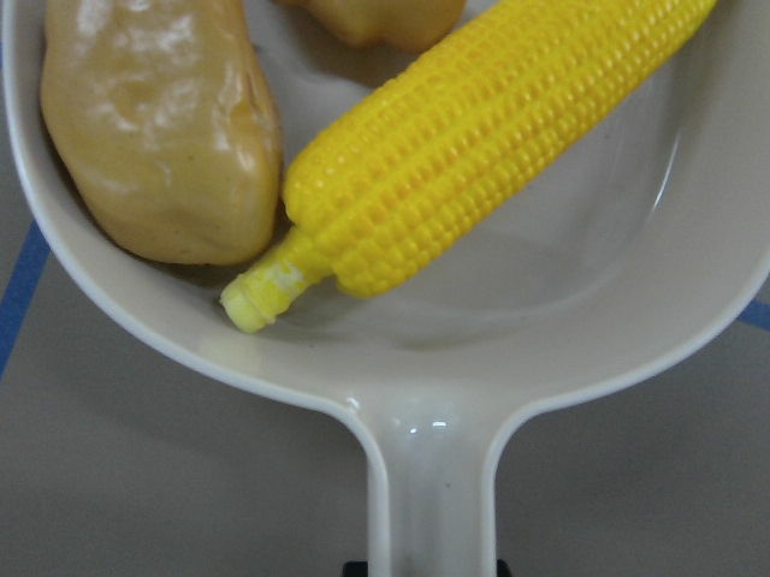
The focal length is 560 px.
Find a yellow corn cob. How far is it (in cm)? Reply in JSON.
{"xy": [452, 137], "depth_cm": 15.1}
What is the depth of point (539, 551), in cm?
21.2
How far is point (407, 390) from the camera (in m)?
0.156
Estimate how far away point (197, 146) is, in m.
0.144
